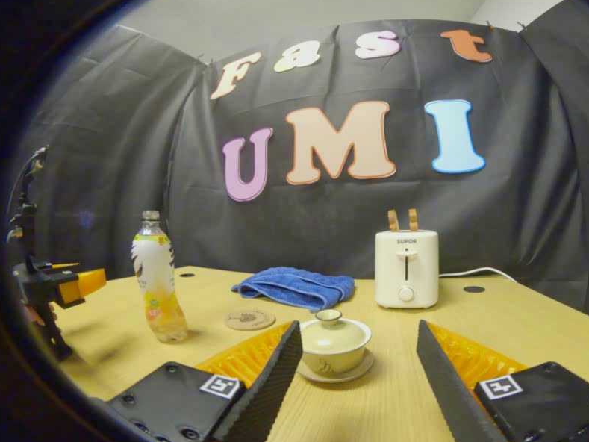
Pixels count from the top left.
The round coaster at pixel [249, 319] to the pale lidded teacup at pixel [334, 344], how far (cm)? Around 26.3 cm, point to point.
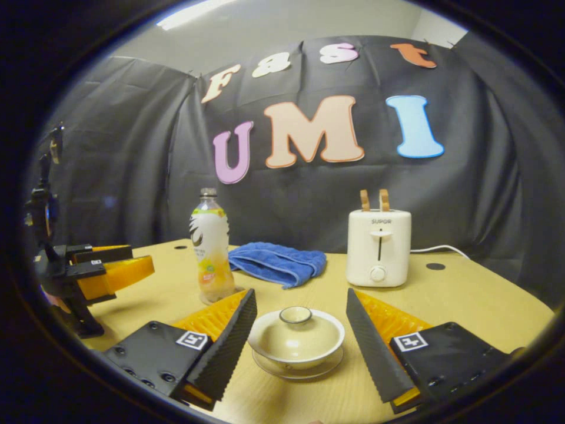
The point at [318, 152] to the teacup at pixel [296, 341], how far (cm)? Around 69.1 cm, point to point.
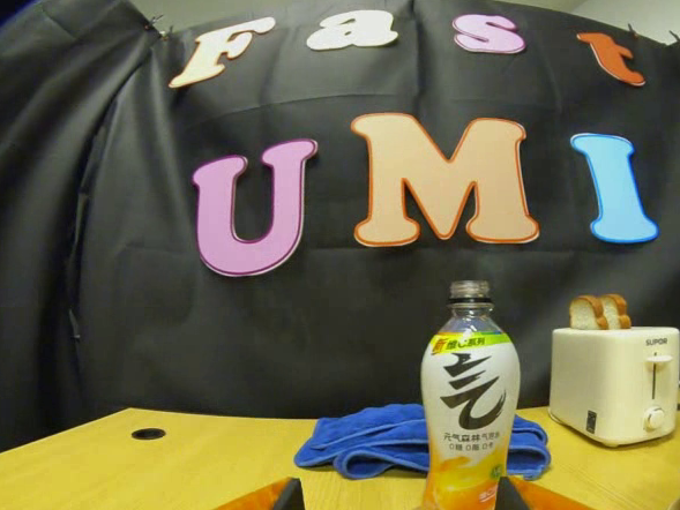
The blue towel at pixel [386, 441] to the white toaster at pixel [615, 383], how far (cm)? Around 29.3 cm, point to point.
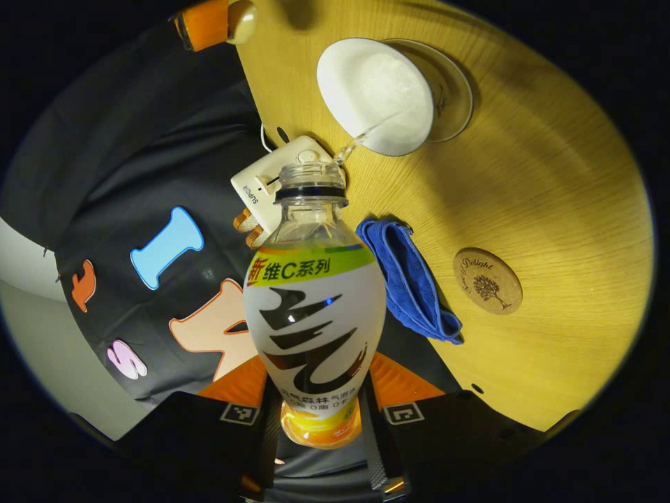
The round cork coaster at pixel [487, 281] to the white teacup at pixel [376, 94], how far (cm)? Around 22.2 cm, point to point.
